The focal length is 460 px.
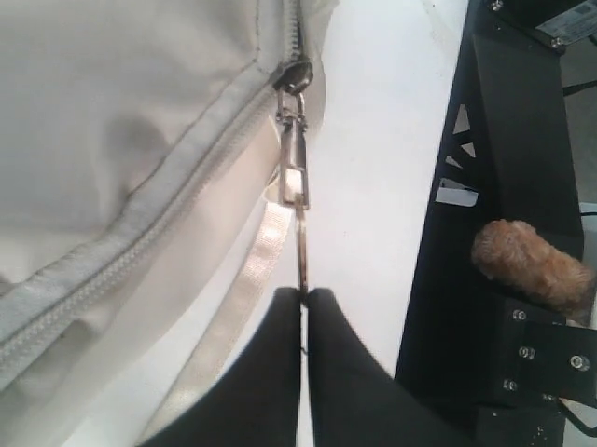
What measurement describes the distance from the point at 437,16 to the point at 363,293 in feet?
0.799

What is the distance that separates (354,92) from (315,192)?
88 mm

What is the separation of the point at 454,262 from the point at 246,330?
28.6 centimetres

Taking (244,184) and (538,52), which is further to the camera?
(538,52)

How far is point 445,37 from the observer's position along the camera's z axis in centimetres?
39.1

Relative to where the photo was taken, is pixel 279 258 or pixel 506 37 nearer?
pixel 279 258

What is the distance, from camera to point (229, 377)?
0.256 ft

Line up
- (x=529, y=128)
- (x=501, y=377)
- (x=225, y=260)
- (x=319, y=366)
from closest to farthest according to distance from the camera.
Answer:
1. (x=319, y=366)
2. (x=225, y=260)
3. (x=501, y=377)
4. (x=529, y=128)

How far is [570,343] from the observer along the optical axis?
1.080 feet

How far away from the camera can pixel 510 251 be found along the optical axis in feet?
1.429

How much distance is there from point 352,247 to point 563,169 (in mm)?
300

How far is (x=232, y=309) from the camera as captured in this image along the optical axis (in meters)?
0.276

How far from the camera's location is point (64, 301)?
0.214m

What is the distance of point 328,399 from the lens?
0.235 feet

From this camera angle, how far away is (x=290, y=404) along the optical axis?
0.234 ft

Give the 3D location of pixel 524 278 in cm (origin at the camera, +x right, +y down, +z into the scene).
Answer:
(22.0, 7.4, 45.0)

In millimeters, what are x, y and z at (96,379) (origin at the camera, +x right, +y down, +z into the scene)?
(-104, 91, 239)

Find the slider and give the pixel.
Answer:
[294, 74]
